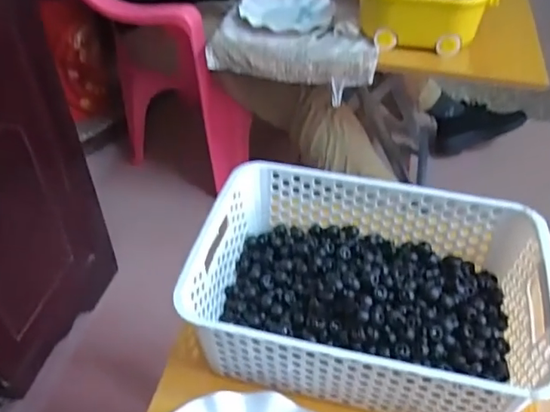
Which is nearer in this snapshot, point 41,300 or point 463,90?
point 41,300

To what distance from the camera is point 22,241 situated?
87.7 cm

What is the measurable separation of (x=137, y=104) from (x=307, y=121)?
519mm

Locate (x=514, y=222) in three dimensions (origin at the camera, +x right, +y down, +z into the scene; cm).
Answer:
(23.3, 1.7, 51.4)

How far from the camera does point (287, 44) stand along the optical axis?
0.968m

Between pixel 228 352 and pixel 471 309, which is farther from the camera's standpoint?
pixel 471 309

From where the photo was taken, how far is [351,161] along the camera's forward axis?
1126 mm

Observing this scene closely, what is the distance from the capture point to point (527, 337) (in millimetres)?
453

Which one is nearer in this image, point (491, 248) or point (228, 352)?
point (228, 352)

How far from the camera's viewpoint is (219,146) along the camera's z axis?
1.263 metres

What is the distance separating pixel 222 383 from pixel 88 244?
2.161 ft

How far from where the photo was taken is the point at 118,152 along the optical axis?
4.989 ft

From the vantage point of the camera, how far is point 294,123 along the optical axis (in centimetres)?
113.5

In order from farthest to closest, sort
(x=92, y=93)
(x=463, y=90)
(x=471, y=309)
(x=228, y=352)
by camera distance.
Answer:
1. (x=463, y=90)
2. (x=92, y=93)
3. (x=471, y=309)
4. (x=228, y=352)

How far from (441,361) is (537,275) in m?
0.114

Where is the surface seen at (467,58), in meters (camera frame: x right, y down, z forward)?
(0.344, -0.264, 0.950)

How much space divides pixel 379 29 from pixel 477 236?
54.1 centimetres

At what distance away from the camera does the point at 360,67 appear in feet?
3.099

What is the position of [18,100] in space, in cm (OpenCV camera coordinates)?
(-38.8, -15.9, 80.8)

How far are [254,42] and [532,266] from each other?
66.7cm

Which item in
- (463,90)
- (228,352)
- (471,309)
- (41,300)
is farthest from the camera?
(463,90)

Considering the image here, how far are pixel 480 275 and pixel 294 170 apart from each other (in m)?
0.223

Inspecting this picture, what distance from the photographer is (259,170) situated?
55.9 cm
